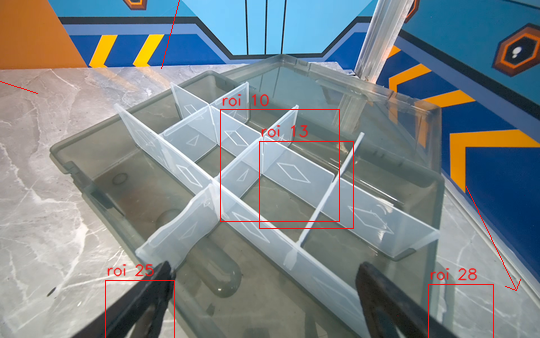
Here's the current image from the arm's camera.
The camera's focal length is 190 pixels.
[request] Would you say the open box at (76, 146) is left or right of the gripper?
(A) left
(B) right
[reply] A
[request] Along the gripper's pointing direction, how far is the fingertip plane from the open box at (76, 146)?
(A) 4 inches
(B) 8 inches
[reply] A
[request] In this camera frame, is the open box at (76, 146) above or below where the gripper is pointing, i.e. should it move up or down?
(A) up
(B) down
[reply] A
